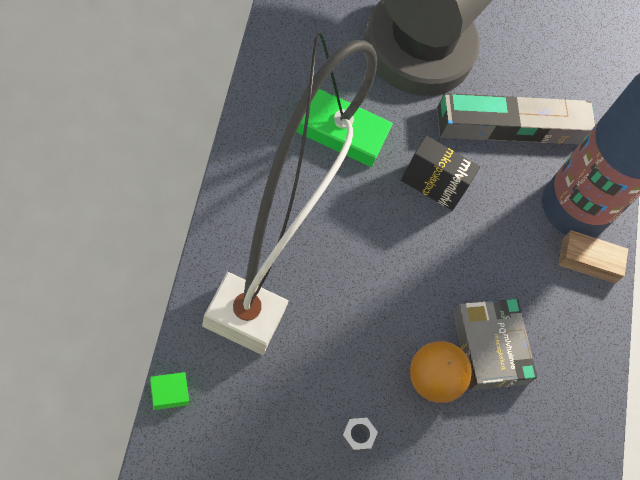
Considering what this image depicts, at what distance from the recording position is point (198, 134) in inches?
81.07

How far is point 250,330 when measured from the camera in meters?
1.02

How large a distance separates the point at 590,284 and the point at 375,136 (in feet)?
1.00

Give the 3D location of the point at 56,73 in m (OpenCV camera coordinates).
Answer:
(-0.549, -0.347, 2.062)

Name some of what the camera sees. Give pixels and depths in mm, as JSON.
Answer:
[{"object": "box", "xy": [495, 343], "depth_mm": 1076}, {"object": "block", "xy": [593, 257], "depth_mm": 1145}]

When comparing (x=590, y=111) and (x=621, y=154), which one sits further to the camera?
(x=590, y=111)

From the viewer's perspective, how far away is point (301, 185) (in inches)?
45.16

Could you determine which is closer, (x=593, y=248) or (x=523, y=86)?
(x=593, y=248)

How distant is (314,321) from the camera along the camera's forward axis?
1081 mm

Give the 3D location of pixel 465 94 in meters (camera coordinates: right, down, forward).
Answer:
(0.176, -0.176, 1.194)

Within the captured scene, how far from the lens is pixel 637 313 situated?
2059 millimetres

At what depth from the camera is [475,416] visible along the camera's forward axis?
1068 mm

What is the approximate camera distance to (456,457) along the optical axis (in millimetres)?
1046

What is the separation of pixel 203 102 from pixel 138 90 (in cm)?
13.8

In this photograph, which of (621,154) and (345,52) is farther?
(621,154)

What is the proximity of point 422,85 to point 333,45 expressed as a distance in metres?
0.13

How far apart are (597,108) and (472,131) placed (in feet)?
0.62

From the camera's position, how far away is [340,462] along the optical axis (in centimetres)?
102.3
